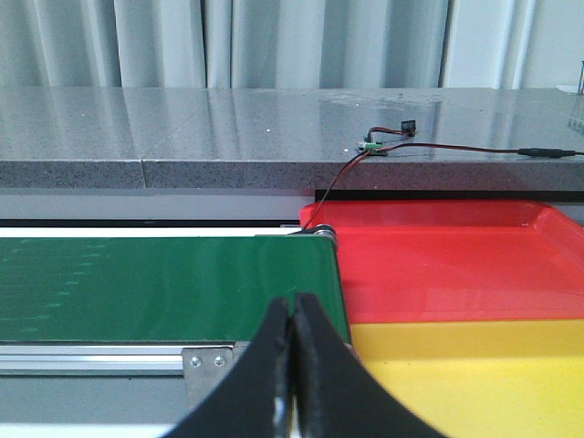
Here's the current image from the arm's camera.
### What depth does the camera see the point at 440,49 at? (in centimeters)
Approximately 113.0 cm.

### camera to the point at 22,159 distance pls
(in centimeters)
Approximately 57.0 cm.

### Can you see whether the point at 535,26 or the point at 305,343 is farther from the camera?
The point at 535,26.

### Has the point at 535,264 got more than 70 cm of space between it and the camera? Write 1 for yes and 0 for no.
0

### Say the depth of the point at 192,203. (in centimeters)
Approximately 60.4 cm.

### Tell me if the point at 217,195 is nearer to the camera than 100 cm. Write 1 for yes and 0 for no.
1

